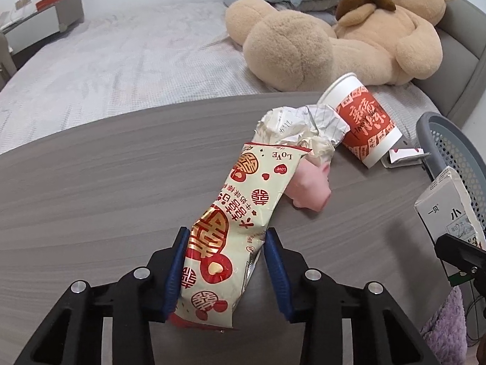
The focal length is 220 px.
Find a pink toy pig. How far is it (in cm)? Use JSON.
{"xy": [308, 189], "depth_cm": 14.4}
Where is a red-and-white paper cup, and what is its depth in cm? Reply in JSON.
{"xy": [373, 133], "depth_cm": 16.2}
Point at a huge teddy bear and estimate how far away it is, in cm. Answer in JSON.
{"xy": [385, 39], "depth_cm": 46.8}
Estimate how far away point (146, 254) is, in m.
0.14
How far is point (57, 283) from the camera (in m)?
0.11
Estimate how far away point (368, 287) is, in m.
0.06
